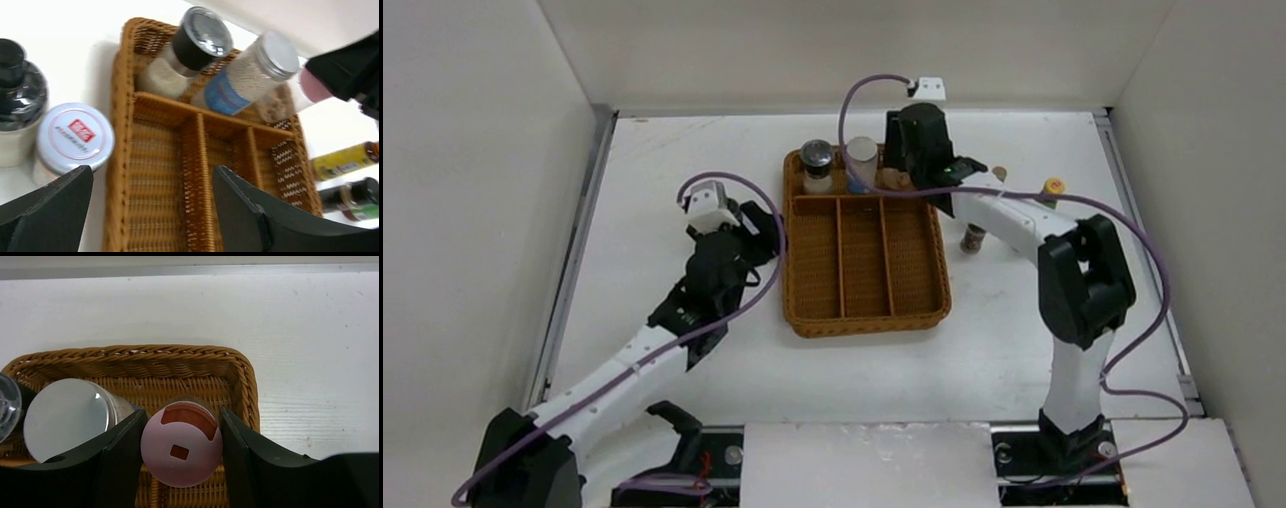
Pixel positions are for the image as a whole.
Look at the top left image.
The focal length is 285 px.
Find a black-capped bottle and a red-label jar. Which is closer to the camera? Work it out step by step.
Black-capped bottle: pixel (3, 100), depth ~ 19.7 cm
Red-label jar: pixel (73, 141), depth ~ 23.0 cm
Compare the depths: 19.7 < 23.0
Closer to the camera: black-capped bottle
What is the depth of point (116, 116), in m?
0.310
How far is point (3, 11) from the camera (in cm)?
35.1
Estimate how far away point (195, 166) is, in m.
0.338
